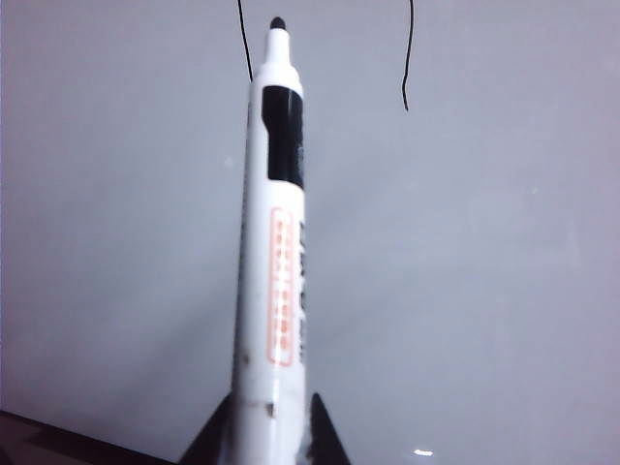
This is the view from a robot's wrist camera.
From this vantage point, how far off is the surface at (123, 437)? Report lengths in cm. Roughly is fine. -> The surface at (123, 437) sits about 67 cm away.
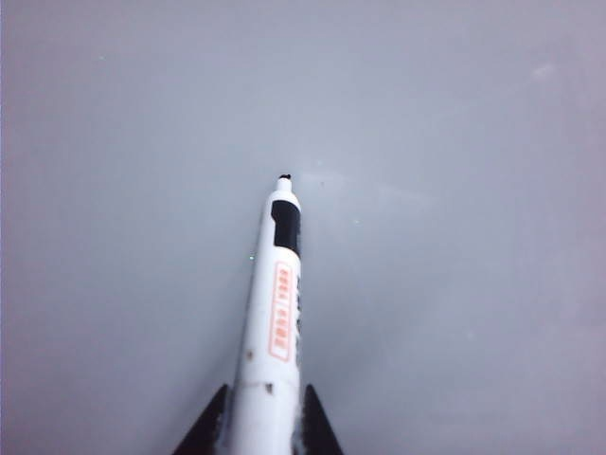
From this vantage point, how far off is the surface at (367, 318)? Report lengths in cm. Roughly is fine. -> The surface at (367, 318) sits about 17 cm away.
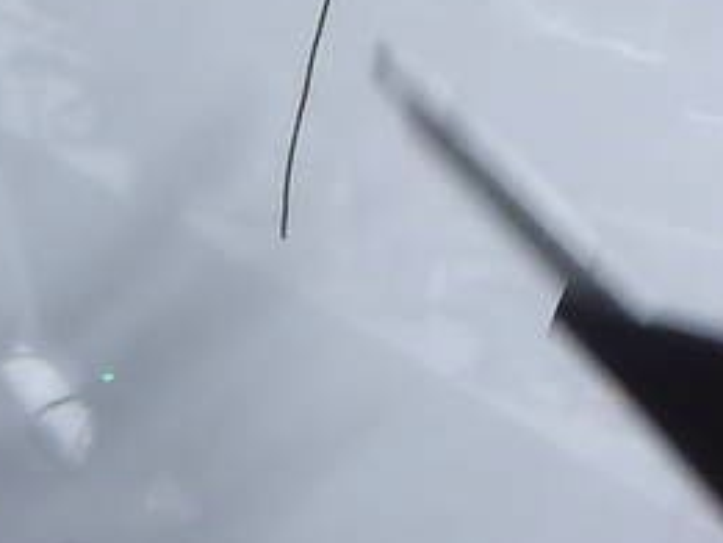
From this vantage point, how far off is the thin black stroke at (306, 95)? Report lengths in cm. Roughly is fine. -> The thin black stroke at (306, 95) sits about 42 cm away.
